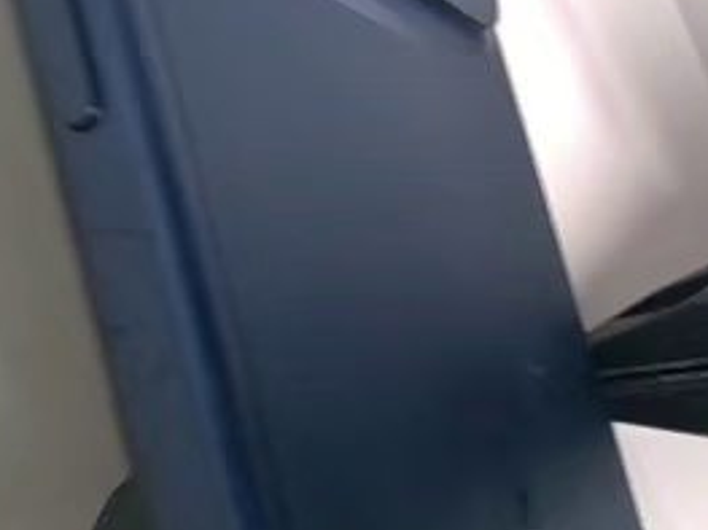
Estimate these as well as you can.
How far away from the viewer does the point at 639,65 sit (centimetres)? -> Looks like 19cm.
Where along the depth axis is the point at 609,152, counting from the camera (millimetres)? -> The depth is 172mm.
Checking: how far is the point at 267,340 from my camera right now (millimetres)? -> Close to 69mm.
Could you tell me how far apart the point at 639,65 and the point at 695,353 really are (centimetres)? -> I get 8cm.
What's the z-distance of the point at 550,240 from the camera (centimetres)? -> It's roughly 13cm from the lens.
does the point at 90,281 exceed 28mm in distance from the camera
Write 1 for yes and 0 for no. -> 1
